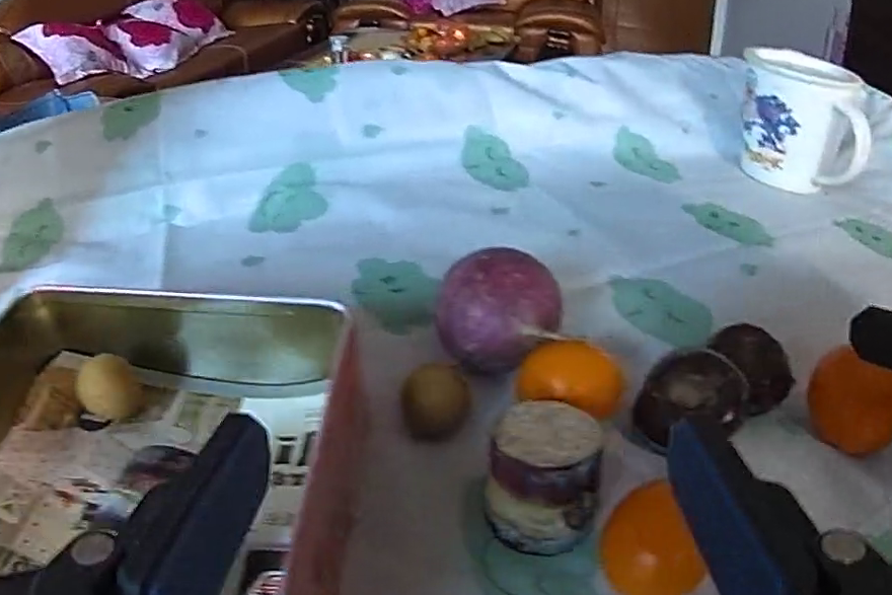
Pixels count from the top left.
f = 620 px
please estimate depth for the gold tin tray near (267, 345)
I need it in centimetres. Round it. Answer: About 22 centimetres from the camera.
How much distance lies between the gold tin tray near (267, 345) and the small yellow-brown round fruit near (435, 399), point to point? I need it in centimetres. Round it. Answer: My estimate is 7 centimetres.
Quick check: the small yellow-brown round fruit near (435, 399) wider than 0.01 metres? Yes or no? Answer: Yes
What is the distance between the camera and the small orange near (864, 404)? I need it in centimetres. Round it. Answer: Roughly 20 centimetres.
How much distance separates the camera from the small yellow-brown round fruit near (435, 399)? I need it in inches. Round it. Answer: Maybe 8 inches.
